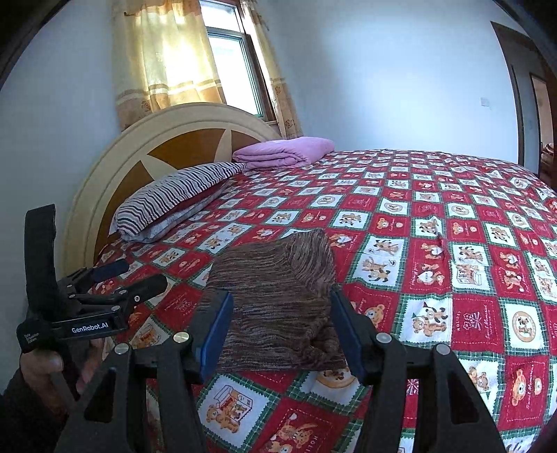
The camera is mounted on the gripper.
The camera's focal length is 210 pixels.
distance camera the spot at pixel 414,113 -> 59.0 inches
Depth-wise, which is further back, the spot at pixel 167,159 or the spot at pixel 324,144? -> the spot at pixel 324,144
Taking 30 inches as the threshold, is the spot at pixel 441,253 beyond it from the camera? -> no
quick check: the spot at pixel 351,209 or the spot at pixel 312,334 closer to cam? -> the spot at pixel 312,334
